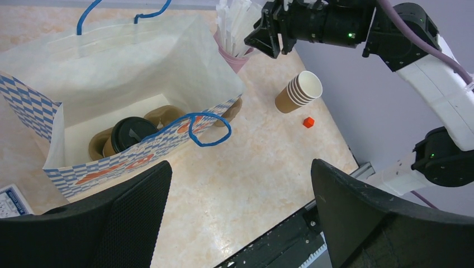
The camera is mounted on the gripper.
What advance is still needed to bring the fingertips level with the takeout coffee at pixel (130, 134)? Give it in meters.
approximately 0.19 meters
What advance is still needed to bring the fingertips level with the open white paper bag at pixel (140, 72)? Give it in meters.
approximately 0.29 meters
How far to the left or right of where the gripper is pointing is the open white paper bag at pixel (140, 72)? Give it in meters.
left by 0.19 meters
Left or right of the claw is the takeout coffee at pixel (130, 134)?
left
